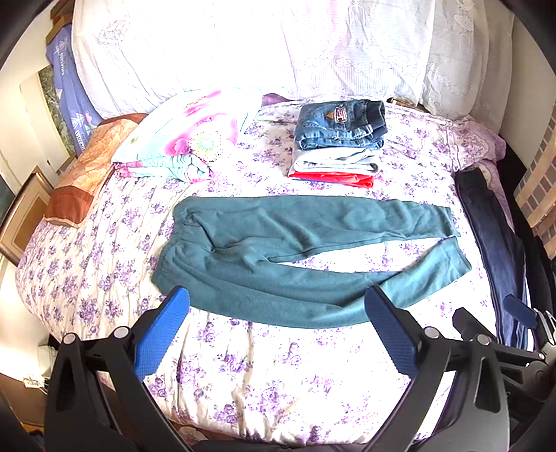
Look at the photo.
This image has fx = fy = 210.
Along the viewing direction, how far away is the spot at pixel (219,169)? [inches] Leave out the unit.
21.5
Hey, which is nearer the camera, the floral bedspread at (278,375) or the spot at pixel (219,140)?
floral bedspread at (278,375)
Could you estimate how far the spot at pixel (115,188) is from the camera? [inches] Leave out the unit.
22.5
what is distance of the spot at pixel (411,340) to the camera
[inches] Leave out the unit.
2.4
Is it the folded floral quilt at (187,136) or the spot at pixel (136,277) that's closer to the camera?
spot at pixel (136,277)
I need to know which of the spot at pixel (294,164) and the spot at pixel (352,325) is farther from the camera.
spot at pixel (294,164)
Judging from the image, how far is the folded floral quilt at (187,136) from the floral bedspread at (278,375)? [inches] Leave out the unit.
23.6
